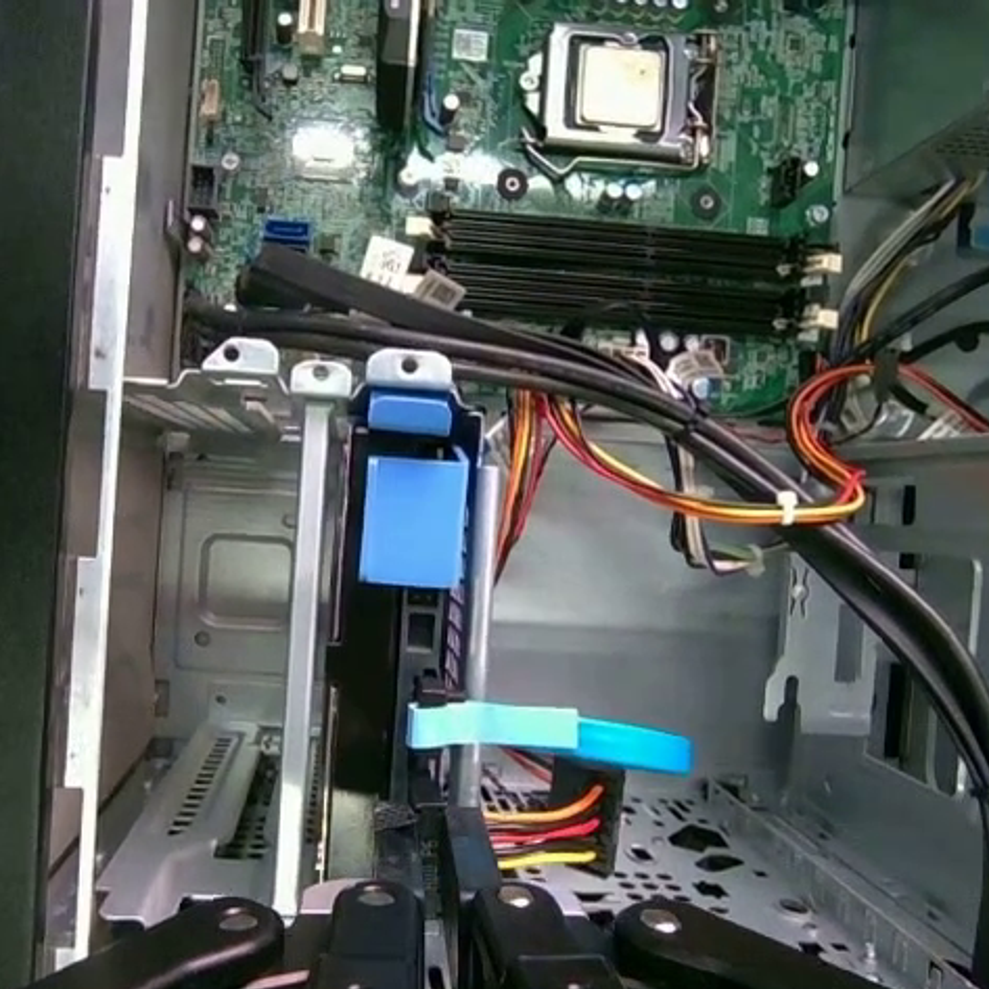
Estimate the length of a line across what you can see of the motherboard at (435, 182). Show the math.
Physical size ≈ 24.2 cm
Endpoints: (193, 165), (834, 210)
Apparent size = √((834 - 193)² + (210 - 165)²) = 643 px
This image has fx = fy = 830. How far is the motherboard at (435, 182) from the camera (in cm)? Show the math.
Distance from the camera = focal length · physical size / apparent size = 830 · 24.2 / 643 = 31.2 cm
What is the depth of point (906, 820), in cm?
25.7
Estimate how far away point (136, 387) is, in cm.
17.4
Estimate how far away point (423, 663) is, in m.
0.174
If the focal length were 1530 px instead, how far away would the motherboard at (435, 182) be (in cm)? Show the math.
Distance from the camera = focal length · physical size / apparent size = 1530 · 24.2 / 643 = 57.6 cm
